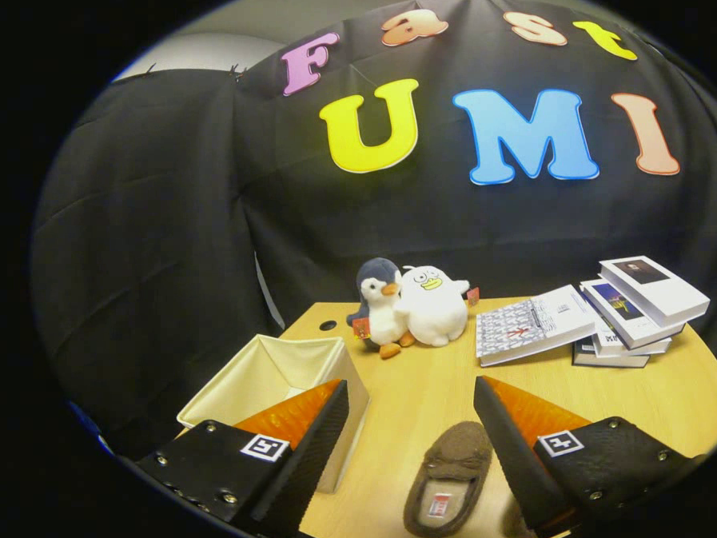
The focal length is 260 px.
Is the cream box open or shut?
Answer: Open at the top
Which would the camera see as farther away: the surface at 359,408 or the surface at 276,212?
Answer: the surface at 276,212
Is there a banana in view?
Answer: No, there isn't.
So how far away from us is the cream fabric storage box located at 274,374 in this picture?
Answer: 0.448 m
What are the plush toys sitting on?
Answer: They are sitting on a light wooden table.
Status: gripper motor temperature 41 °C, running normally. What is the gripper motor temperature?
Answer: 41 °C
